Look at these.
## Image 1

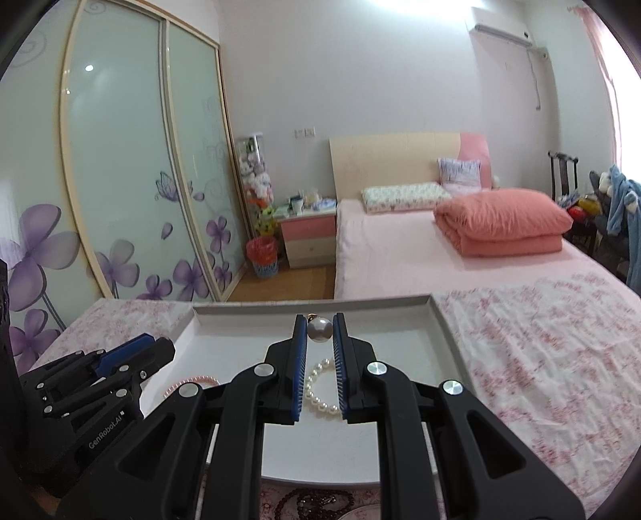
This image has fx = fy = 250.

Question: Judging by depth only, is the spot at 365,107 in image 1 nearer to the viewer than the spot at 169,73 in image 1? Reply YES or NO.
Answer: NO.

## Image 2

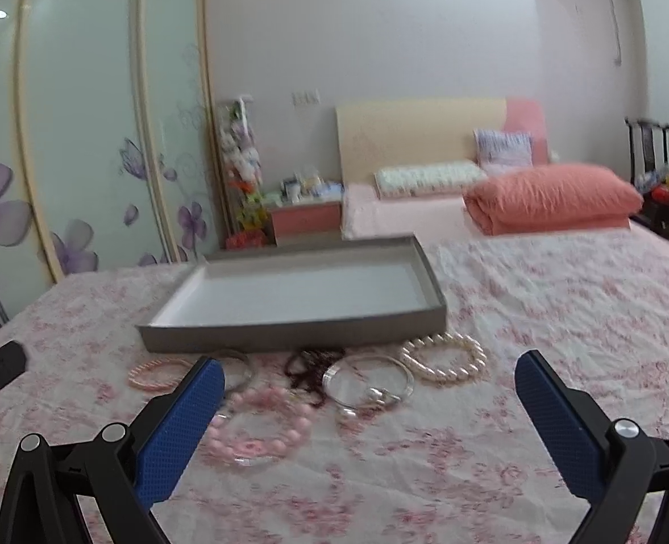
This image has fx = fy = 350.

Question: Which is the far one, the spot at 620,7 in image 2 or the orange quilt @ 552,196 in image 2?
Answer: The spot at 620,7 in image 2.

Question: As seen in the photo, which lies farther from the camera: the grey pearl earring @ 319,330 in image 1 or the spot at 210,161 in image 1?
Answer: The spot at 210,161 in image 1.

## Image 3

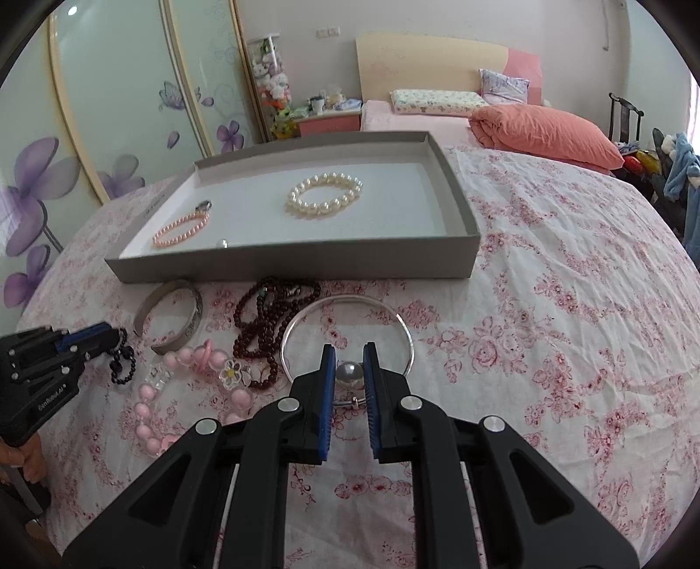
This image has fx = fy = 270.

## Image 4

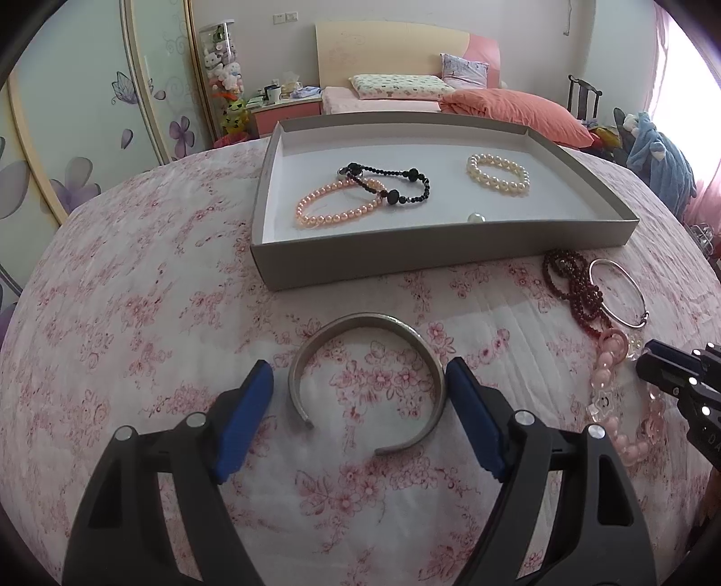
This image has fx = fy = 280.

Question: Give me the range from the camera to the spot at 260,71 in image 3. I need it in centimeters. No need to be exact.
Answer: ~143 centimeters.

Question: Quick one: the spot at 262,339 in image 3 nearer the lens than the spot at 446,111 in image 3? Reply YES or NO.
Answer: YES.

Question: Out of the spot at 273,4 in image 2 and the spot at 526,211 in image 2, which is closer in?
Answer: The spot at 526,211 in image 2.

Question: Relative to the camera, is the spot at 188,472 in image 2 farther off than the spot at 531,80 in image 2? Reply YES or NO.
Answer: NO.

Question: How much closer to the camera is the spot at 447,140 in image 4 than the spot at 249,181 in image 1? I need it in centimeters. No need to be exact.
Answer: 166 centimeters.

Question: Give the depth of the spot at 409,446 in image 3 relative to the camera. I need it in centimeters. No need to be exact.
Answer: ~6 centimeters.

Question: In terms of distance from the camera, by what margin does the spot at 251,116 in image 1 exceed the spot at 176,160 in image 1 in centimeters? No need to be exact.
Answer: ~64 centimeters.

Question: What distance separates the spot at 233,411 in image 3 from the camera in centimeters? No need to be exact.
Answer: ~12 centimeters.

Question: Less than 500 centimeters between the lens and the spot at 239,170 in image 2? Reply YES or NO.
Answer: YES.

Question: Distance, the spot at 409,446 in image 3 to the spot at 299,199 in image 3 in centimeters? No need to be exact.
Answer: ~23 centimeters.

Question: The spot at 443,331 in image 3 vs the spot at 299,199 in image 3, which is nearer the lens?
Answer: The spot at 443,331 in image 3.

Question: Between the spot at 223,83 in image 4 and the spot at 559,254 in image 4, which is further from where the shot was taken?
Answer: The spot at 223,83 in image 4.

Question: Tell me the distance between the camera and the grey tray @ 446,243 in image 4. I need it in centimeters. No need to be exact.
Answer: ~14 centimeters.

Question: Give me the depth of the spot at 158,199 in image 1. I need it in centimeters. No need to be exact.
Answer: ~114 centimeters.

